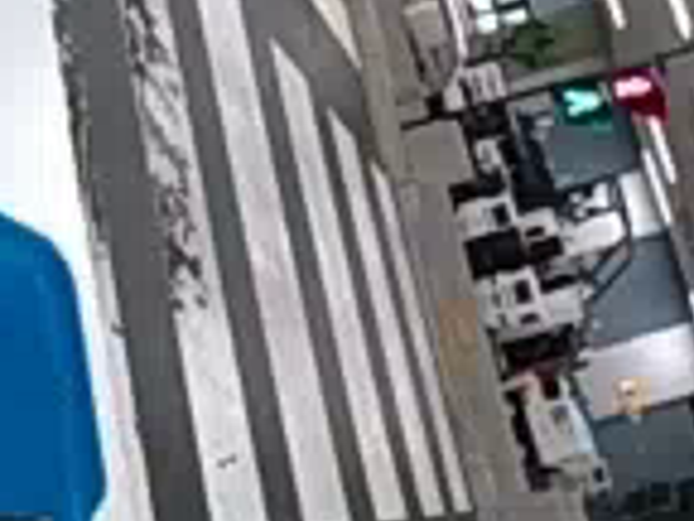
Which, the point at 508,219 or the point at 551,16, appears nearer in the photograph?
the point at 551,16

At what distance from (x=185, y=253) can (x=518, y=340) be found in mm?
7149

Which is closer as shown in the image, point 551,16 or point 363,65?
point 363,65

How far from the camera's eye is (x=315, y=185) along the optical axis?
15.927 feet

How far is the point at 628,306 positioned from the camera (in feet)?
31.922

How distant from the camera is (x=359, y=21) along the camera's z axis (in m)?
7.309

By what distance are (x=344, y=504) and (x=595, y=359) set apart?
21.088 ft

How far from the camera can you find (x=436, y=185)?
24.967 ft

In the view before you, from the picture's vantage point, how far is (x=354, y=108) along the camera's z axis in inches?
256.70

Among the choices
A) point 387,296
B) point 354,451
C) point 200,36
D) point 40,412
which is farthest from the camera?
point 387,296

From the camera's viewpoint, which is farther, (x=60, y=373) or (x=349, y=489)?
(x=349, y=489)

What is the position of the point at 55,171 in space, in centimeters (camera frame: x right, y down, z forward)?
(-18.4, -5.8, 68.3)

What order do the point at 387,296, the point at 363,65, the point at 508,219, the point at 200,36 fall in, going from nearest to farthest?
the point at 200,36 < the point at 387,296 < the point at 363,65 < the point at 508,219

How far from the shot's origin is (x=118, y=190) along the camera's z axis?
8.916 feet

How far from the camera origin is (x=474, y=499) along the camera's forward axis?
271.28 inches

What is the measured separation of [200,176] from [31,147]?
2715 millimetres

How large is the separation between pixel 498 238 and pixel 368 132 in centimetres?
312.7

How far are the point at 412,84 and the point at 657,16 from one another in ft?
6.488

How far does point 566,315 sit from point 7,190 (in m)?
9.469

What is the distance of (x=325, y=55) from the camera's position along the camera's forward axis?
6089 millimetres

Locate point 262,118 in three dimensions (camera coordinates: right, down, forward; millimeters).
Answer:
(-334, -583, 4294)

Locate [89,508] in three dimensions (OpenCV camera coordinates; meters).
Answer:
(-0.109, 0.106, 0.464)

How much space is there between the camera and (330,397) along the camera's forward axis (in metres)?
4.095
